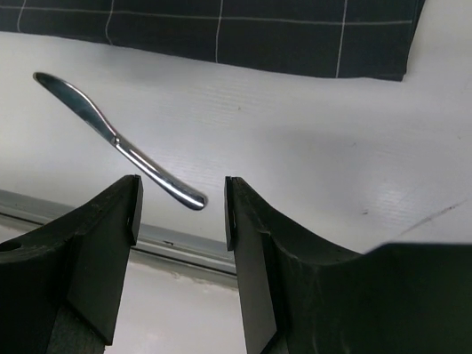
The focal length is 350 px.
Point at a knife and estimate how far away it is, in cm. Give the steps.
Pixel: (61, 89)
Endpoints: (42, 72), (202, 208)
Span in pixels = √((202 - 42)² + (208 - 72)²) = 210 px
Actual span ≈ 21.5 cm
Depth = focal length · actual span / span in pixels = 350 · 21.5 / 210 = 35.8 cm
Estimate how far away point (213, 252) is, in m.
0.355
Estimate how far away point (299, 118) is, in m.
0.296
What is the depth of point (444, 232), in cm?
28.3
